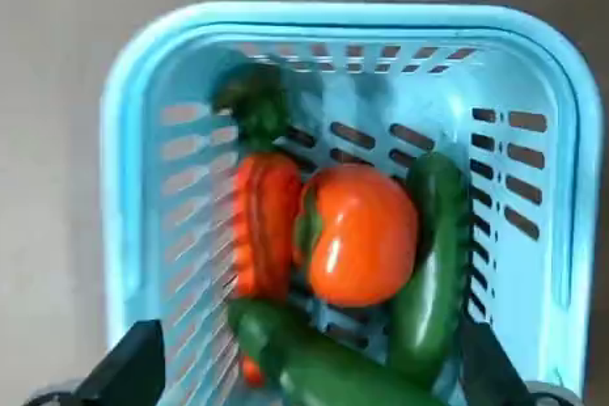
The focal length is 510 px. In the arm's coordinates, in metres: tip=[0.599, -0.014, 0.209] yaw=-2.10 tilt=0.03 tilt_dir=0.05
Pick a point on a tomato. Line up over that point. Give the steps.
Tomato: pixel (356, 225)
Where the gripper would land: (334, 226)
Gap right in the image ≈ 0.013 m
Gap up in the image ≈ 0.000 m
Image right, in the arm's axes = (cos(yaw), sin(yaw)) = (cos(-2.10), sin(-2.10)) = (-0.505, -0.863)
Image up, in the arm's axes = (-sin(yaw), cos(yaw)) = (0.863, -0.505)
Move = gap right * image right + gap up * image up = 0.013 * (-0.505, -0.863) + 0.000 * (0.863, -0.505) = (-0.007, -0.011) m
New position = tip + move = (0.599, -0.014) + (-0.007, -0.011) = (0.592, -0.025) m
Distance to move = sqrt((-0.007)^2 + (-0.011)^2) = 0.013 m
Already lined up (within 0.02 m)? 0.013 < 0.02, so yes
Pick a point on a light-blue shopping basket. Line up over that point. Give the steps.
Light-blue shopping basket: pixel (483, 87)
Where the gripper would land: (334, 226)
Gap right in the image ≈ 0.087 m
Gap up in the image ≈ 0.077 m
Image right, in the arm's axes = (cos(yaw), sin(yaw)) = (cos(-2.10), sin(-2.10)) = (-0.505, -0.863)
Image up, in the arm's axes = (-sin(yaw), cos(yaw)) = (0.863, -0.505)
Move = gap right * image right + gap up * image up = 0.087 * (-0.505, -0.863) + 0.077 * (0.863, -0.505) = (0.023, -0.114) m
New position = tip + move = (0.599, -0.014) + (0.023, -0.114) = (0.622, -0.128) m
Distance to move = sqrt(0.023^2 + (-0.114)^2) = 0.116 m
Already lined up (within 0.02 m)? 0.116 >= 0.02, so no
